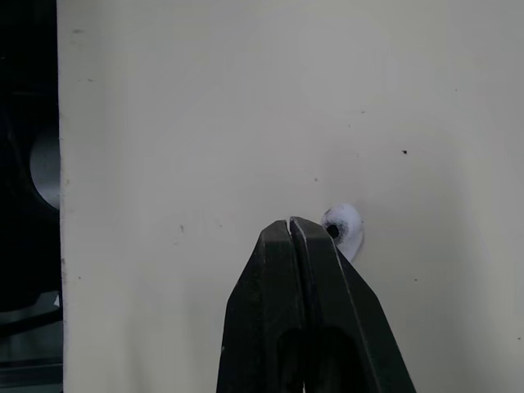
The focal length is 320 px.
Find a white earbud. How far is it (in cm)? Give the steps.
Location: (342, 223)
Edges: (332, 208), (360, 246)
Span in the image = sqrt((360 - 332)^2 + (246 - 208)^2) = 47 px
Physical span: about 1.7 cm
Depth = focal length * physical span / span in the image = 320 * 1.7 / 47 = 11.6 cm
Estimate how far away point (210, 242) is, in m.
0.124
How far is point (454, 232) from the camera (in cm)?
11.3
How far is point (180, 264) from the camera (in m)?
0.125
